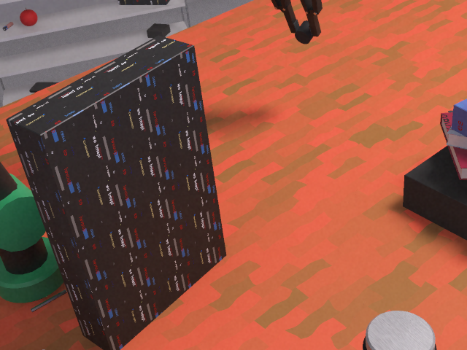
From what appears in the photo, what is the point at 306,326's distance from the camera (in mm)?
804

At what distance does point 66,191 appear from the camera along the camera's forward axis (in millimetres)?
661

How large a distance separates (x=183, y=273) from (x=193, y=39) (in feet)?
2.510

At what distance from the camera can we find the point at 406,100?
1192 mm

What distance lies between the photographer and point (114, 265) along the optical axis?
2.460 feet

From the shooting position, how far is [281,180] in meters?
1.042

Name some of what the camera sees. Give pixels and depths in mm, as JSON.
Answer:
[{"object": "box", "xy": [125, 187], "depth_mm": 722}]

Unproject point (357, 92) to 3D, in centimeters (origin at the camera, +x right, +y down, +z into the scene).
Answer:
(22.5, -14.9, 123.0)

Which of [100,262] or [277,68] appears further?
[277,68]

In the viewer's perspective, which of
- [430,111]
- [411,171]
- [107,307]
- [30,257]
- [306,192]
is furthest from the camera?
[430,111]

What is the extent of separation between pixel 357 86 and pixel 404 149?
0.716 ft

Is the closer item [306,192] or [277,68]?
[306,192]

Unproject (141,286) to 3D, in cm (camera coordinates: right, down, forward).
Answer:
(-10.9, 13.1, 79.7)

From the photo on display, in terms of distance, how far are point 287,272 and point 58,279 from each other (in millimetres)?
302

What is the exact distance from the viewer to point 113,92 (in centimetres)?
66.7

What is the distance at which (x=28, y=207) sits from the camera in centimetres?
82.4

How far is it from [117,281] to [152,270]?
0.055 meters

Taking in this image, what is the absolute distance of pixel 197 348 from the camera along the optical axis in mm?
794
